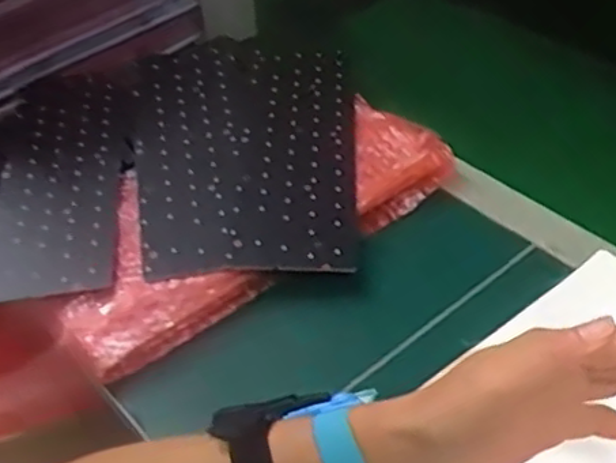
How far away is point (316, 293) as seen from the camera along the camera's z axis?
570 mm

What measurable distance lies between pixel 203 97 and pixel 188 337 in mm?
250

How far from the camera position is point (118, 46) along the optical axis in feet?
2.747

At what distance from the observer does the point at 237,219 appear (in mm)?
609

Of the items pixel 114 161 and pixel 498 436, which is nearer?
pixel 498 436

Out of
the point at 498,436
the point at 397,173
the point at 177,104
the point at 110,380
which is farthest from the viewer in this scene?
the point at 177,104

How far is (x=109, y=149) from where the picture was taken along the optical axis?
2.211ft

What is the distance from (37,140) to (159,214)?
0.158 metres

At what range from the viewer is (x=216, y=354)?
54.7 centimetres

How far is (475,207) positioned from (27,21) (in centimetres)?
44.4

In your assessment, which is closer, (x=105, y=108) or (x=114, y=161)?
(x=114, y=161)

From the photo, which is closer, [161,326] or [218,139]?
[161,326]

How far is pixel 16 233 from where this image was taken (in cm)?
60.9

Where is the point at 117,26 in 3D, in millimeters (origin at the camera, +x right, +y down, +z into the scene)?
(-189, -203, 804)

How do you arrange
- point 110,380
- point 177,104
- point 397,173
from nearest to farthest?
point 110,380 → point 397,173 → point 177,104

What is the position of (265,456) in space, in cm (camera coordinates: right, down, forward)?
(-2.1, 11.5, 41.2)

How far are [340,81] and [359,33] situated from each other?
184mm

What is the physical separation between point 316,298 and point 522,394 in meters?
0.231

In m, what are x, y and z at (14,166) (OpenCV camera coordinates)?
(-0.243, -0.054, 0.674)

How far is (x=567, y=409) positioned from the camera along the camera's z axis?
38.3 centimetres

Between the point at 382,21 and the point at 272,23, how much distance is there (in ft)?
0.420

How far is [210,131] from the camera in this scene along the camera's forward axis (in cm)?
69.4

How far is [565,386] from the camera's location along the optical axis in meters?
0.361
